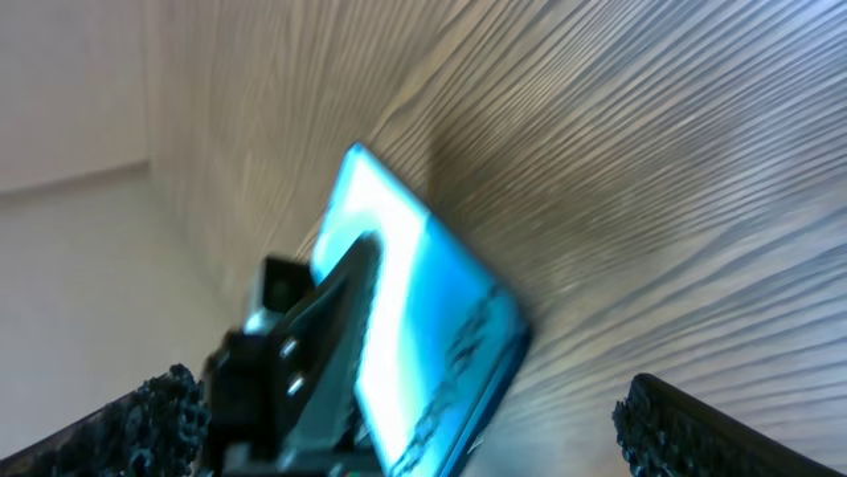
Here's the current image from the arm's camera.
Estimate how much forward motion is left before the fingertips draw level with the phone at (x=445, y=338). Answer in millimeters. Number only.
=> 28
